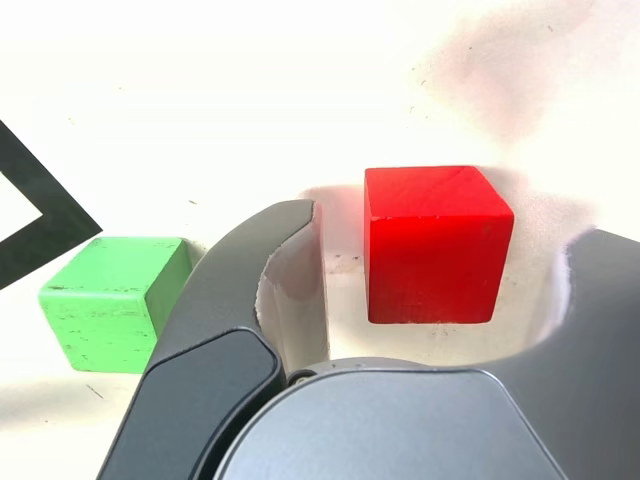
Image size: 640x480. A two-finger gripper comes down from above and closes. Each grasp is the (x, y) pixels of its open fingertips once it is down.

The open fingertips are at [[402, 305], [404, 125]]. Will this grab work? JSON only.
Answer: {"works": true}

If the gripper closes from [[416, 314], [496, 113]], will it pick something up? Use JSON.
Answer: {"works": true}

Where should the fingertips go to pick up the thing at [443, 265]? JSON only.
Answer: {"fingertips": [[359, 286], [506, 153]]}

